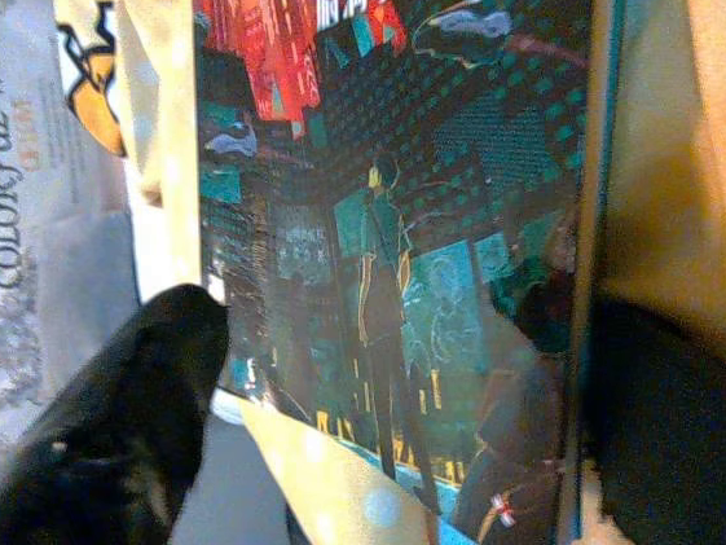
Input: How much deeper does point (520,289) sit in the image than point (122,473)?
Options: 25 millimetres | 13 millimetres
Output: 25 millimetres
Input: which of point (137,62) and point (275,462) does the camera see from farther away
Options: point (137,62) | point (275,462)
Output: point (137,62)
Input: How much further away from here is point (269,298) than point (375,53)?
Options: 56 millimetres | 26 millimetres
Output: 56 millimetres
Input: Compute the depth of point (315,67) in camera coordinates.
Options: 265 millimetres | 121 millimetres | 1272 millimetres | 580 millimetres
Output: 121 millimetres
